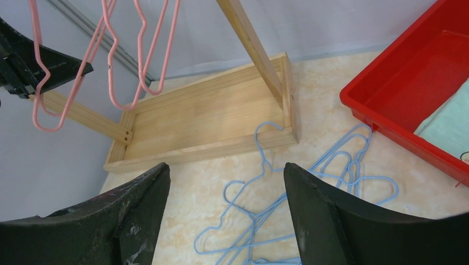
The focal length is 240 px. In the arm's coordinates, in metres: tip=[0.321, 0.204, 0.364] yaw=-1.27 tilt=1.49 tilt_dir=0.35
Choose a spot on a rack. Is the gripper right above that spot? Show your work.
Rack: pixel (248, 39)
Spot straight below the gripper: (321, 251)
Error right in the image: about -0.019 m
Error up in the image: about 0.281 m
Image right, in the arm's axes = (cos(yaw), sin(yaw)) = (cos(-1.27), sin(-1.27)) = (0.296, -0.955)
Image up, in the arm's axes = (-sin(yaw), cos(yaw)) = (0.955, 0.296)
Move = error right * image right + error up * image up = -0.019 * (0.296, -0.955) + 0.281 * (0.955, 0.296) = (0.263, 0.101) m
New position = tip + move = (0.321, 0.204) + (0.263, 0.101) = (0.584, 0.305) m
Distance to move = sqrt(0.263^2 + 0.101^2) = 0.282 m
Lined up (within 0.02 m)? 0.282 >= 0.02, so no
